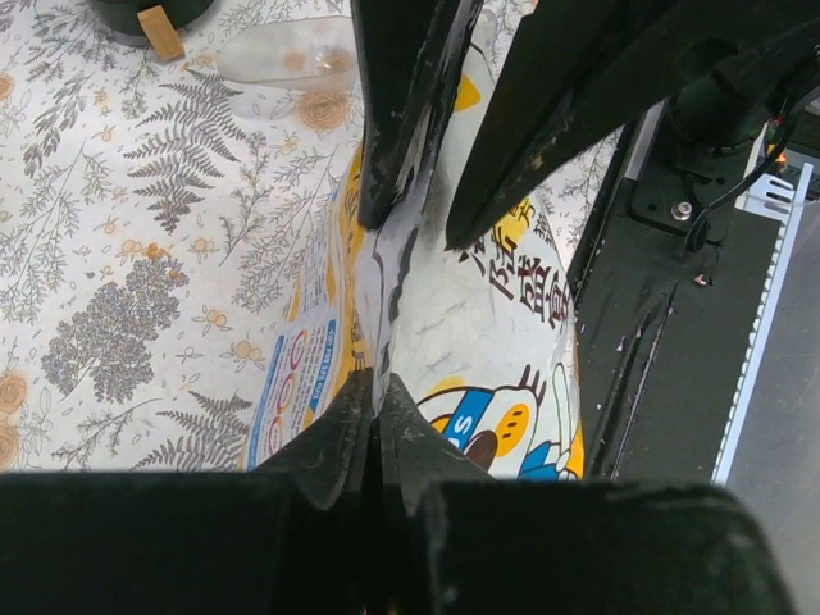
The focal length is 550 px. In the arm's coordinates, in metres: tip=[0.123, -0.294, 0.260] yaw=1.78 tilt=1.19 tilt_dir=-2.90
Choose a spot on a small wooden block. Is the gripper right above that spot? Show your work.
Small wooden block: at (163, 41)
Spot straight below the gripper: (375, 382)
Offset right in the image ≈ -0.200 m
Offset up in the image ≈ 0.334 m
Image right, in the arm's axes = (cos(yaw), sin(yaw)) = (cos(1.78), sin(1.78)) = (-0.208, 0.978)
Image up, in the arm's axes = (-sin(yaw), cos(yaw)) = (-0.978, -0.208)
Move = offset right × image right + offset up × image up = -0.200 × (-0.208, 0.978) + 0.334 × (-0.978, -0.208) = (-0.285, -0.265) m
Goal = tip + move = (0.123, -0.294) + (-0.285, -0.265) = (-0.162, -0.559) m
Length of the move = √((-0.285)² + (-0.265)²) = 0.389 m
Lined up (within 0.02 m)? 0.389 ≥ 0.02, so no
